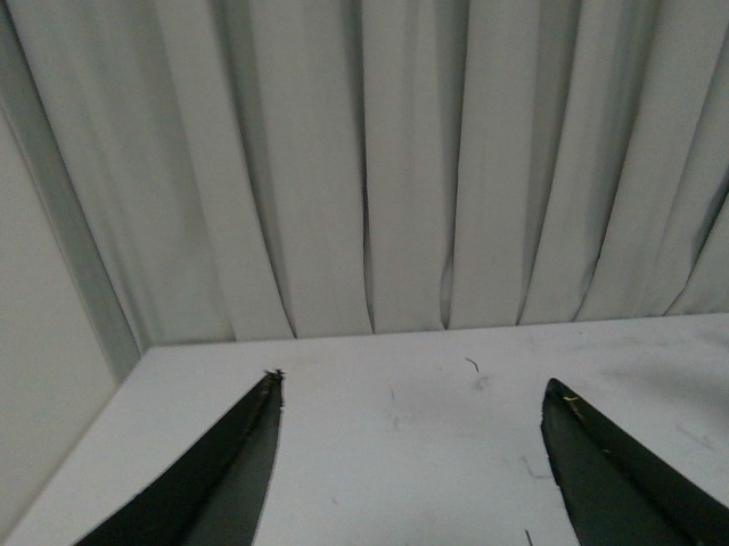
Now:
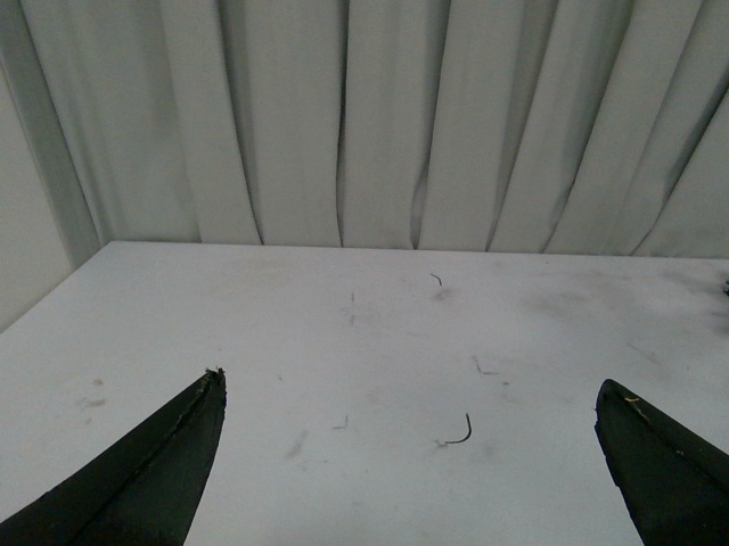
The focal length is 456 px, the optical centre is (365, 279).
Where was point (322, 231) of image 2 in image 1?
[354, 321]
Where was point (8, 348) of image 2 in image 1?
[66, 486]
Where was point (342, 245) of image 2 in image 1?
[374, 331]
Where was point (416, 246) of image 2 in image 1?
[446, 326]
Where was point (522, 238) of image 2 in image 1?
[552, 310]
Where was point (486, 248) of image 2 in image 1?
[517, 322]
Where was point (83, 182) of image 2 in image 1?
[120, 298]
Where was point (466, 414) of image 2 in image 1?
[525, 530]
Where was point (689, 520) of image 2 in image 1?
on the gripper
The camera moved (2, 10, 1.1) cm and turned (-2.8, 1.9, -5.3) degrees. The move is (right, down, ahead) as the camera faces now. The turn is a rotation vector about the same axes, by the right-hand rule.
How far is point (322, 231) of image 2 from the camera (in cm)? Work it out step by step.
Same point in image 1: (354, 321)
Lens distortion: small
Without the rotation = (354, 321) rotated by (2.8, -1.9, 5.3) degrees = (336, 297)
Shift in y = 297 - 231 = 66 px
Pixels from centre = 297 - 279 = 18 px
Depth = (focal length · move down - pixels from centre · move ahead) / shift = (456 · 10 - 18 · 1.1) / 66 = (4560 - 19.8) / 66 = 4540.2 / 66 = 68.8 cm
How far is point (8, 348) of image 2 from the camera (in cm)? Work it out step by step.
Same point in image 1: (66, 486)
Lens distortion: small
Without the rotation = (66, 486) rotated by (2.8, -1.9, 5.3) degrees = (33, 435)
Shift in y = 435 - 348 = 87 px
Pixels from centre = 435 - 279 = 156 px
Depth = (focal length · move down - pixels from centre · move ahead) / shift = (456 · 10 - 156 · 1.1) / 87 = (4560 - 171.6) / 87 = 4388.4 / 87 = 50.4 cm
